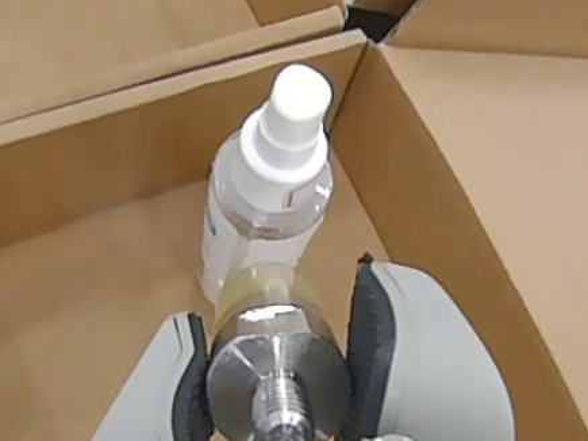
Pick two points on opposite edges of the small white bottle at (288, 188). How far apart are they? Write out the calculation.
Actual size ≈ 3.8 cm
Opposite edges: (212, 176), (330, 196)
Apparent size = √((330 - 212)² + (196 - 176)²) = 120 px
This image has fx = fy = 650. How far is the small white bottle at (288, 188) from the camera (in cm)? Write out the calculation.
Distance = focal length × actual size / apparent size = 650 × 3.8 / 120 = 20.6 cm
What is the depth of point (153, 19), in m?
0.33
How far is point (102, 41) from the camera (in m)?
0.32
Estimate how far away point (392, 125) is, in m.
0.28
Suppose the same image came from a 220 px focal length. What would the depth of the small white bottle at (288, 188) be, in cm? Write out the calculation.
Distance = focal length × actual size / apparent size = 220 × 3.8 / 120 = 7.0 cm
